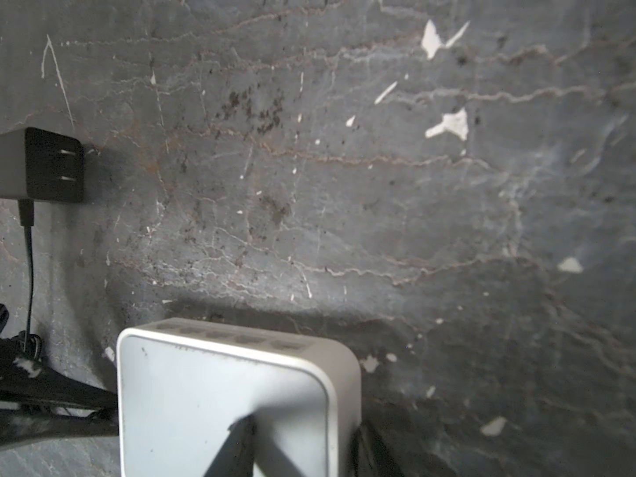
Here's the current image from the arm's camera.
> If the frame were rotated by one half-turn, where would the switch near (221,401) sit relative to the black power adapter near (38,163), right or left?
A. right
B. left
B. left
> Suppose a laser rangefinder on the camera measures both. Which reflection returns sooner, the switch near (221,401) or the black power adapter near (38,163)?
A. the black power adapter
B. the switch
B. the switch
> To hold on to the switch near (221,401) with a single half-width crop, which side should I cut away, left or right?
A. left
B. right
B. right
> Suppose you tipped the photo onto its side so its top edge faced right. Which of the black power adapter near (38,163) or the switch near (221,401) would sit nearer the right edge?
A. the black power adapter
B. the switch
A. the black power adapter
